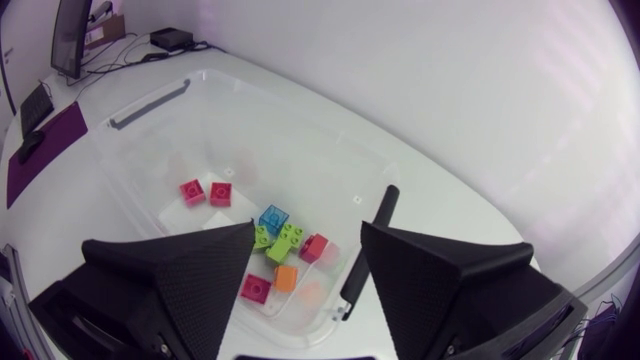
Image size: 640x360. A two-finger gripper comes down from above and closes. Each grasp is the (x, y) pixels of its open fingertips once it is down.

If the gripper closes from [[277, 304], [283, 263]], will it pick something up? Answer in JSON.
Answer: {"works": true}

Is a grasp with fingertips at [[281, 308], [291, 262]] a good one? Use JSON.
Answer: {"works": true}

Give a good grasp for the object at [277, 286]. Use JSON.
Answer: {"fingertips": [[277, 262], [290, 305]]}

